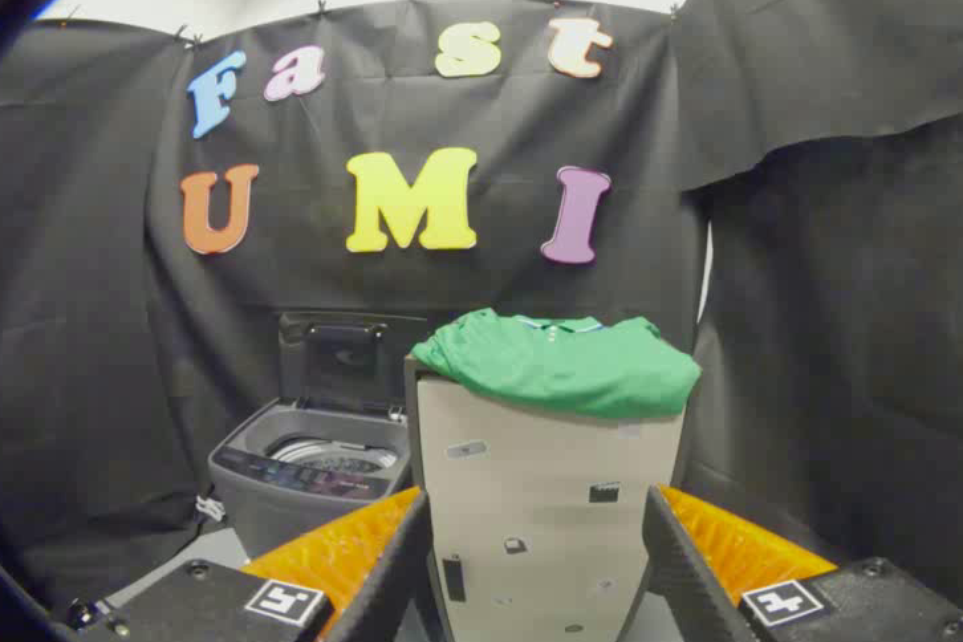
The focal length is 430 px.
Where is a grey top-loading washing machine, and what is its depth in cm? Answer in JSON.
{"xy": [308, 482], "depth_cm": 55.2}
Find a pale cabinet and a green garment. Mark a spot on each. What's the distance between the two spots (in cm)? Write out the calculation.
Pale cabinet: at (539, 536), depth ≈ 56.6 cm
Green garment: at (561, 360), depth ≈ 54.5 cm
Difference in the image plane ≈ 31.2 cm
Depth difference = 56.6 − 54.5 = 2.1 cm
Straight-line distance = √(difference in the image plane² + depth difference²) = √(31.2² + 2.1²) = 31.3 cm
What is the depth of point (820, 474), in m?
0.61
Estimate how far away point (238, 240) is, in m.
1.00
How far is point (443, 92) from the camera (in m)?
0.97
